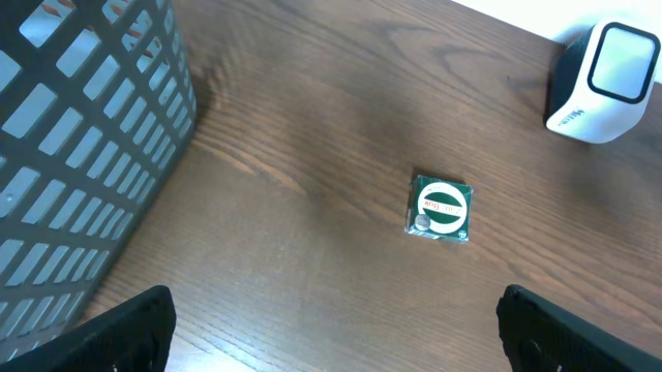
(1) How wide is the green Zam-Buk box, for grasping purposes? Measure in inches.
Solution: 2.6
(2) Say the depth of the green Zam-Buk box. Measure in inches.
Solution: 14.4
